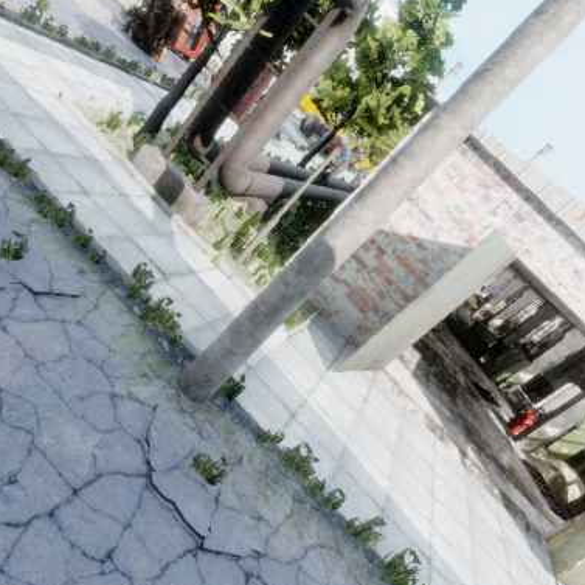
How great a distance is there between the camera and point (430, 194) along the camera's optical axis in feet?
37.9

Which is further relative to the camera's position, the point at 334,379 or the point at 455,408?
the point at 455,408

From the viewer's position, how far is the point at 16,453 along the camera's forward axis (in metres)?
3.82

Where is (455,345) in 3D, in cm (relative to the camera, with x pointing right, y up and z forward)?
(716, -247, 2288)

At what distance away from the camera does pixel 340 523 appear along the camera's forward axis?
6.48 meters

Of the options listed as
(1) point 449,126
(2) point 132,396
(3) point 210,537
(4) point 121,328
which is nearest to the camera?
(3) point 210,537

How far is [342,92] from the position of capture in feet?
80.0

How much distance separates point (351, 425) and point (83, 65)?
1167 centimetres

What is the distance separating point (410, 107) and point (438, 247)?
12.6m

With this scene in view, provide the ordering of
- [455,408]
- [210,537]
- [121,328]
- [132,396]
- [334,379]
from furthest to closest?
1. [455,408]
2. [334,379]
3. [121,328]
4. [132,396]
5. [210,537]

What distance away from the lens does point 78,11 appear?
1785 centimetres

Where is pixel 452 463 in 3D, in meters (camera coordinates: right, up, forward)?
(3.60, -3.94, 11.44)

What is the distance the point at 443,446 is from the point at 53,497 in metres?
9.95

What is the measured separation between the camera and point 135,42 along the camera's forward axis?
2098cm

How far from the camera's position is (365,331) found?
1235 cm

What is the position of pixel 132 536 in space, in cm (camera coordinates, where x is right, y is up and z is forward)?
(-140, -214, 405)

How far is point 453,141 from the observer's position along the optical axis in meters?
4.98

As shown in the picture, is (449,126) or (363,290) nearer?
(449,126)

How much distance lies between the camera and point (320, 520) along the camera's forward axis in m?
6.21

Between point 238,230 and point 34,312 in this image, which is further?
point 238,230

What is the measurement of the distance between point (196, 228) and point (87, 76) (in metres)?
5.79

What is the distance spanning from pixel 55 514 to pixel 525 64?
5510mm

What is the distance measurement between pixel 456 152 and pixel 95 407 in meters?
9.41
